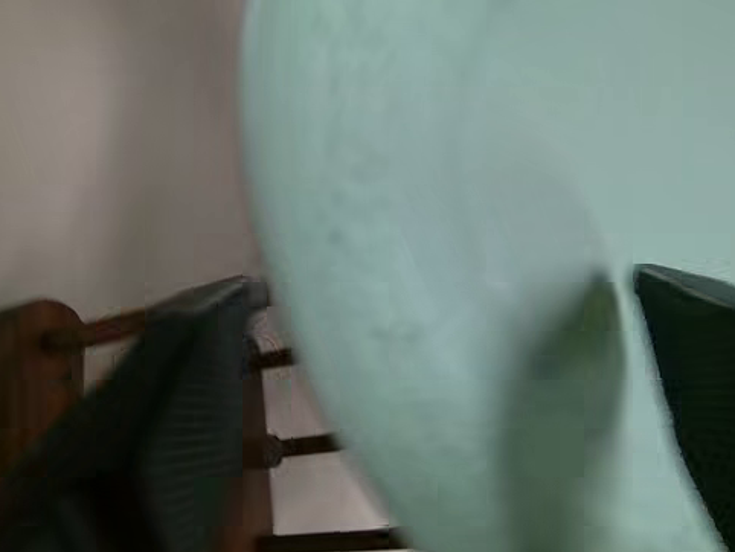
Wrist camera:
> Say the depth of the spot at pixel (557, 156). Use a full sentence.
The camera's distance to the spot at pixel (557, 156) comes out to 4.5 inches.
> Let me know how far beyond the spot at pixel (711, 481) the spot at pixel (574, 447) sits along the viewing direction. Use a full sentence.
The spot at pixel (574, 447) is more remote from the camera than the spot at pixel (711, 481) by 0.8 inches.
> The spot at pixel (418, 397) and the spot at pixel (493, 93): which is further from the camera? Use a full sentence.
Of the spot at pixel (418, 397) and the spot at pixel (493, 93), the more remote from the camera is the spot at pixel (493, 93).
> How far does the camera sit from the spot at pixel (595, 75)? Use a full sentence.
From the viewpoint of this photo, the spot at pixel (595, 75) is 4.8 inches away.
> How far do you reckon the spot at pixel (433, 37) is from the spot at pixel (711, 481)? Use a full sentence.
Measured point to point, the spot at pixel (433, 37) and the spot at pixel (711, 481) are 3.3 inches apart.
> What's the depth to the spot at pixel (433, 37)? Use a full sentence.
The spot at pixel (433, 37) has a depth from the camera of 4.3 inches.
